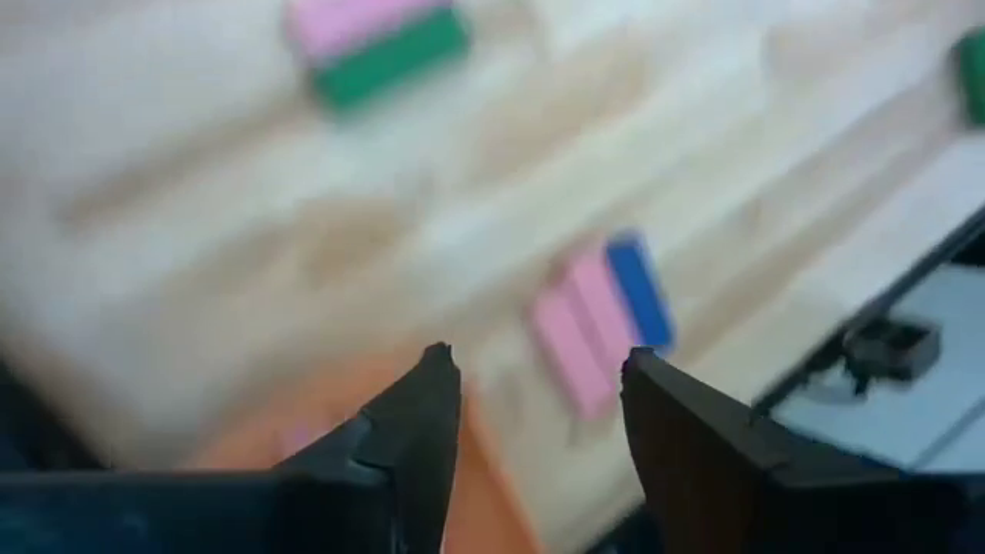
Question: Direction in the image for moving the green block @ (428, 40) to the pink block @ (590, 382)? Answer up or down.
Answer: Down

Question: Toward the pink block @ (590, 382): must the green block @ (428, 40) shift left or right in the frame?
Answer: Right

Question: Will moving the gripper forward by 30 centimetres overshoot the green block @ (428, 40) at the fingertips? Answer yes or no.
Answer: Yes

